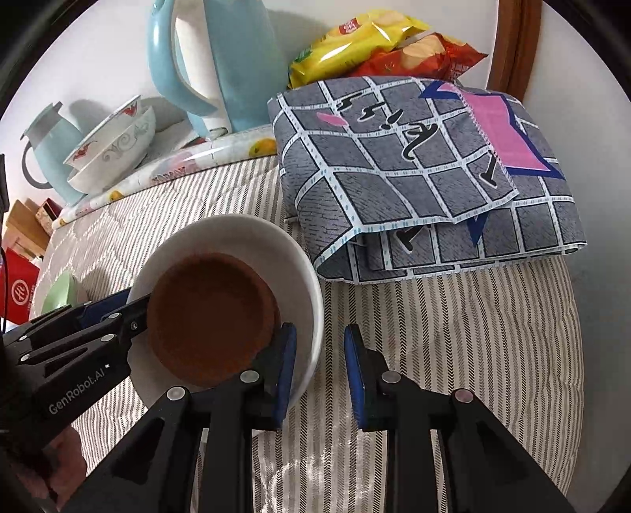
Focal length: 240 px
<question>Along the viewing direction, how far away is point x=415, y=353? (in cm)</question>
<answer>14 centimeters.</answer>
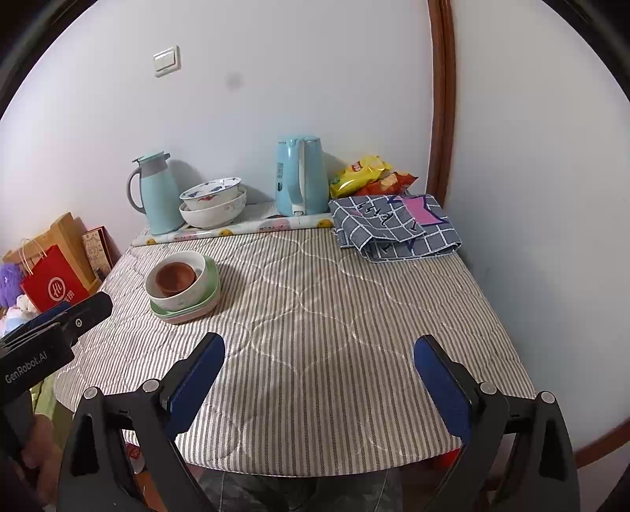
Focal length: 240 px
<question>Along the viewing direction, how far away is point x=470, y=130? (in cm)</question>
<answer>43 centimeters.</answer>
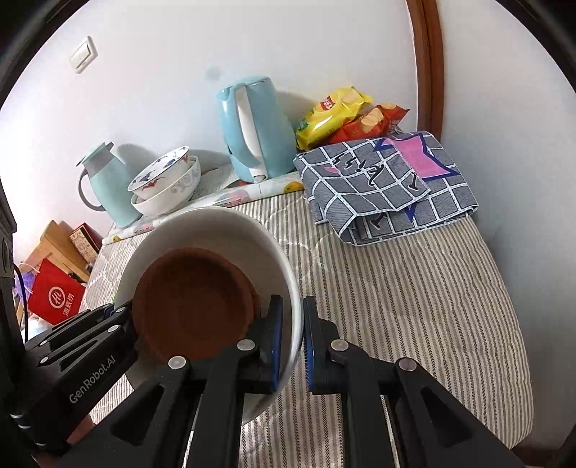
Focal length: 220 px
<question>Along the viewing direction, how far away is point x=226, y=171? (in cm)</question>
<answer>52 centimeters.</answer>
